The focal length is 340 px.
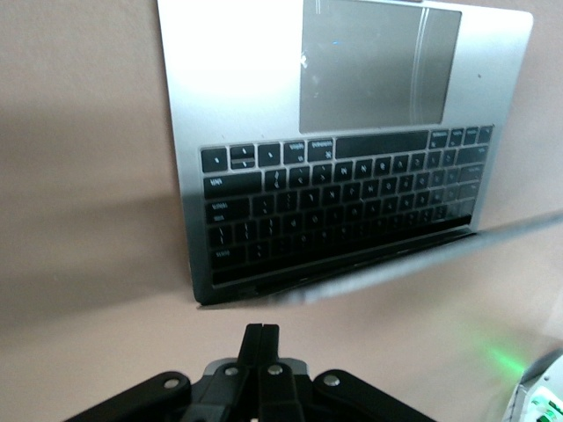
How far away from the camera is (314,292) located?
313 mm

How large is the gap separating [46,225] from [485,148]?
366 mm

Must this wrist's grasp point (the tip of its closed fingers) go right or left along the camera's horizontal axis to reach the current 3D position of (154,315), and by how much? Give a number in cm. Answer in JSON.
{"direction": "left", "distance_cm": 8.7}

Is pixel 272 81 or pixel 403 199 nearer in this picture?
pixel 272 81

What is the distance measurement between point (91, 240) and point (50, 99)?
8.5 centimetres

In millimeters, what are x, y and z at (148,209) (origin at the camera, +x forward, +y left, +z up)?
(223, 89, 3)

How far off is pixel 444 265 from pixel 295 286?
0.192 metres

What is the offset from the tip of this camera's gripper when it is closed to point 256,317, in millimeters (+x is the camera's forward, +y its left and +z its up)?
(133, 14, -28)

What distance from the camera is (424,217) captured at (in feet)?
1.076

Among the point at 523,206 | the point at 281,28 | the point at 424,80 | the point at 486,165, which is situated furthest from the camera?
the point at 523,206

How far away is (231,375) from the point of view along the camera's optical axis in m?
0.114

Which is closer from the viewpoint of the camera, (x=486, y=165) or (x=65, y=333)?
(x=65, y=333)

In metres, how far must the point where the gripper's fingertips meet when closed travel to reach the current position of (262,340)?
0.024

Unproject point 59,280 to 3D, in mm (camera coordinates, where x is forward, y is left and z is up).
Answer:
(217, 144, -42)

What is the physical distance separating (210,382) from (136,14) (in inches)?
7.27

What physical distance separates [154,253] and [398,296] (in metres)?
0.259

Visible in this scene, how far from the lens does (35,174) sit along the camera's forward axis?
0.189 meters

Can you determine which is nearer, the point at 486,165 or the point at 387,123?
the point at 387,123

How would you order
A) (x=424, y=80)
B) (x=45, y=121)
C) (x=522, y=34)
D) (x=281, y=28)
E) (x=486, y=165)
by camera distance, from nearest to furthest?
1. (x=45, y=121)
2. (x=281, y=28)
3. (x=424, y=80)
4. (x=522, y=34)
5. (x=486, y=165)

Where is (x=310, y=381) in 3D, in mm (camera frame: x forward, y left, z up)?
(117, -9, -57)

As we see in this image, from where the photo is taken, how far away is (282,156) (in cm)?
24.2

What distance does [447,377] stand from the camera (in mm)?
492

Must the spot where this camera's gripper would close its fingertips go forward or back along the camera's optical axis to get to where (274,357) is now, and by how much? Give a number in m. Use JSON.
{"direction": "back", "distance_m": 0.034}

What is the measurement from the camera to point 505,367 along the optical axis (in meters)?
0.568

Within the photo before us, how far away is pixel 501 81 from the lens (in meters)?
0.302

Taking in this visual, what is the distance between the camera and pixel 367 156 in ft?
0.894

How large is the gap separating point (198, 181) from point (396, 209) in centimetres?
17.9
